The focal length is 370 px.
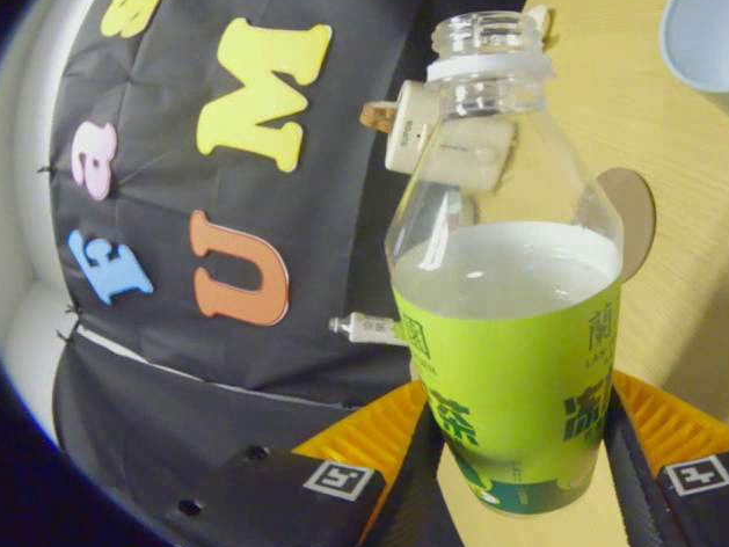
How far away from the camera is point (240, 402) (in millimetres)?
980

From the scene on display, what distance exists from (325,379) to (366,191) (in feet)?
2.04

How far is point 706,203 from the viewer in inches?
5.73

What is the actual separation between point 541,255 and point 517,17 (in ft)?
0.24

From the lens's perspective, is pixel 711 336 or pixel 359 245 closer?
pixel 711 336

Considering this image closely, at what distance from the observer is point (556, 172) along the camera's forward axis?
0.07 metres

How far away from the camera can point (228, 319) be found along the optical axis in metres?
0.97

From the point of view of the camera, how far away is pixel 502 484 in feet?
0.35

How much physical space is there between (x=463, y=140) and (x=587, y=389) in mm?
83

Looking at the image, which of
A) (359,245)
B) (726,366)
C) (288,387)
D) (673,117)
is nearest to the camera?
(726,366)

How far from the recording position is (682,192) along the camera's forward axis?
0.17 metres

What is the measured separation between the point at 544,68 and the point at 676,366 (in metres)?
0.21

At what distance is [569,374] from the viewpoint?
8.0cm

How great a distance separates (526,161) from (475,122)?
1.7 centimetres

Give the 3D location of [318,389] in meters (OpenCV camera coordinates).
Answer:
(-0.168, 0.389, 1.065)

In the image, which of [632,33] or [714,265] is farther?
[632,33]

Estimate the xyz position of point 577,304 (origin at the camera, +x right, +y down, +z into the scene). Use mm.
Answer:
(46, 9, 72)

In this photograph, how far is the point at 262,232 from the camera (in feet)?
2.73

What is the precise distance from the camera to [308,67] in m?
0.63

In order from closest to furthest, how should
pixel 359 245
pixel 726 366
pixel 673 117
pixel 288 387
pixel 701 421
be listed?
1. pixel 701 421
2. pixel 726 366
3. pixel 673 117
4. pixel 359 245
5. pixel 288 387

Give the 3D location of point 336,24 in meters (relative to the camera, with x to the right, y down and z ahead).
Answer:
(-0.116, -0.524, 0.575)

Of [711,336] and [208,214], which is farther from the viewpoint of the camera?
[208,214]

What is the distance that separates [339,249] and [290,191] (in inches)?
7.03
